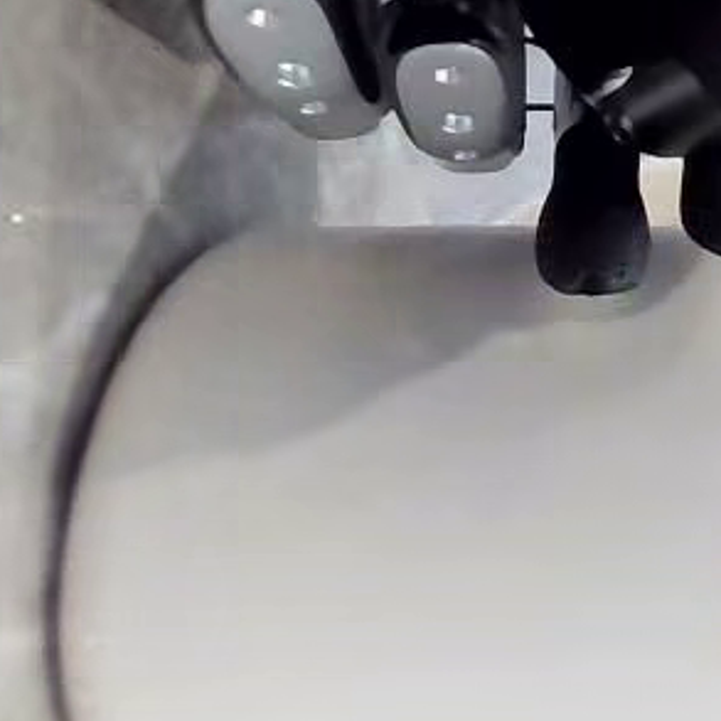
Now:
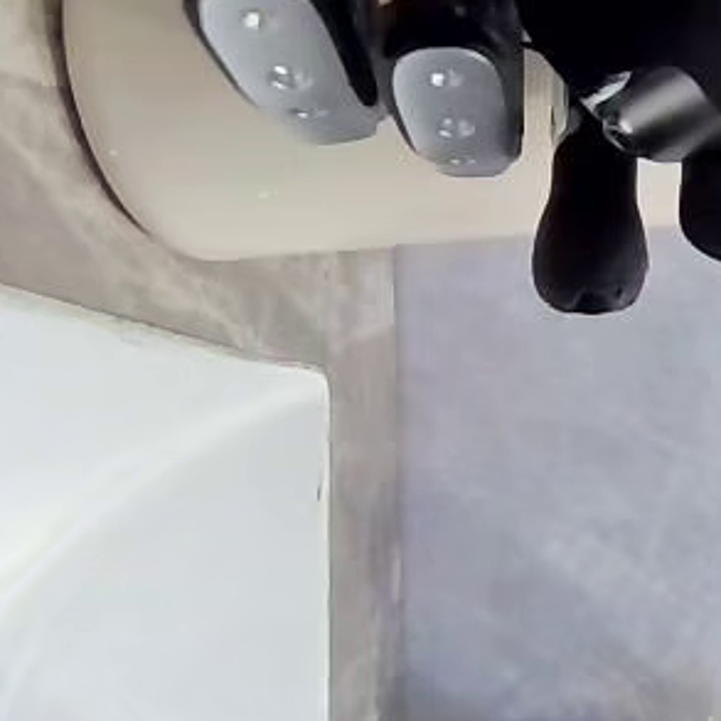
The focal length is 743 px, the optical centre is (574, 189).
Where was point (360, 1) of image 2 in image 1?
on the gripper
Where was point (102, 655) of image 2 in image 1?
out of view
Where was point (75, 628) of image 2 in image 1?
out of view
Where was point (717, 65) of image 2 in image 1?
on the gripper
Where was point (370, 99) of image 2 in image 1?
on the gripper
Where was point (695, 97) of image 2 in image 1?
on the gripper
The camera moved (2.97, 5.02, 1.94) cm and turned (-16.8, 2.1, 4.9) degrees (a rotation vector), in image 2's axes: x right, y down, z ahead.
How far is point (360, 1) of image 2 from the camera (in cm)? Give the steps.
In image 1: it moves with the camera, so can't triangulate
Estimated depth ~ 9.7 cm
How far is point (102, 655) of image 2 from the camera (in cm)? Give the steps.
In image 1: out of view, so can't triangulate
Estimated depth ~ 14.2 cm
